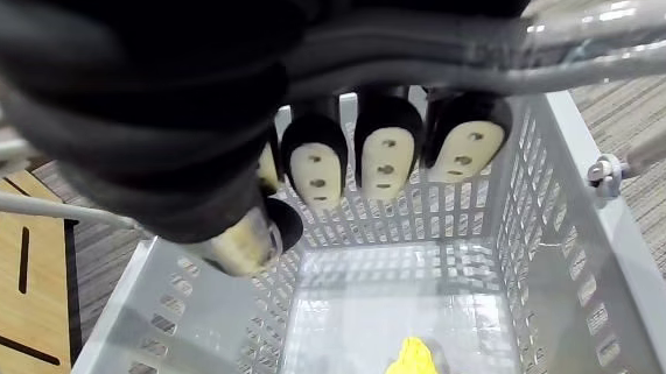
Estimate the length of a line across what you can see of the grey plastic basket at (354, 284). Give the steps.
True size ≈ 25.8 cm
Opposite edges: (118, 284), (664, 284)
Size in pixels = 664 - 118 = 546 px
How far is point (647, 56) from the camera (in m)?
0.061
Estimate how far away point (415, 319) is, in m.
0.354
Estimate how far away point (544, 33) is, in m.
0.070
